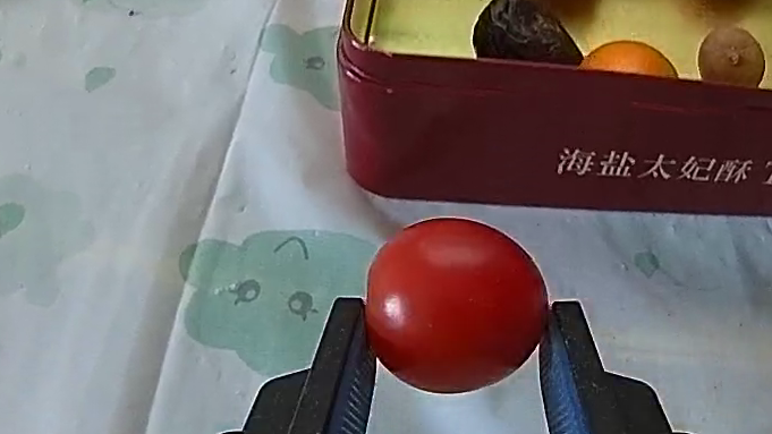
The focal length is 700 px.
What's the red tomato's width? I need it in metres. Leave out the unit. 0.029
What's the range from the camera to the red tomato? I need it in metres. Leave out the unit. 0.107
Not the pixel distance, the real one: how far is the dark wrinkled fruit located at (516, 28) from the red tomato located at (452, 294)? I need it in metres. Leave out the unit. 0.119
